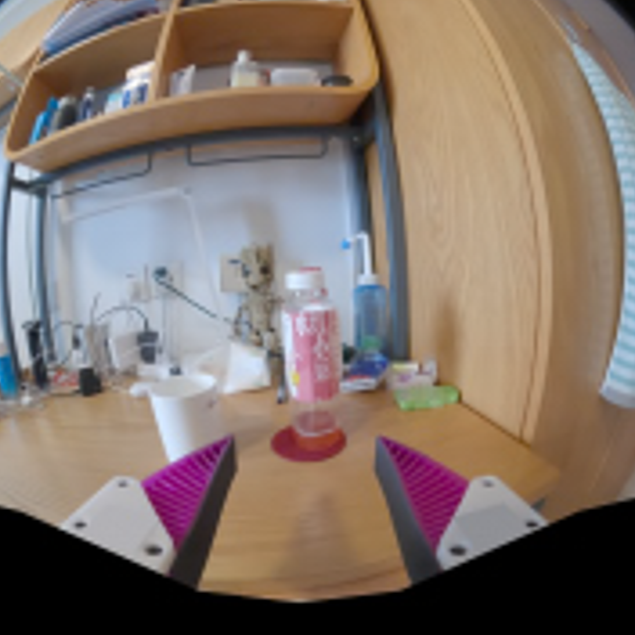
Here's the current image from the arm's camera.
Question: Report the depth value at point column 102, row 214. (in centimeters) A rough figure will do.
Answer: 62 cm

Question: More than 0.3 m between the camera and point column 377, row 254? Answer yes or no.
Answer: yes

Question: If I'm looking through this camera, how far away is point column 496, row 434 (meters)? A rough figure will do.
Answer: 0.31 m

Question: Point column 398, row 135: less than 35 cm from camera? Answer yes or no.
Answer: no

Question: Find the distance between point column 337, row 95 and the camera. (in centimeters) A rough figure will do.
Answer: 45 cm

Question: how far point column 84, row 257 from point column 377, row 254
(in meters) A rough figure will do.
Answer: 0.72 m

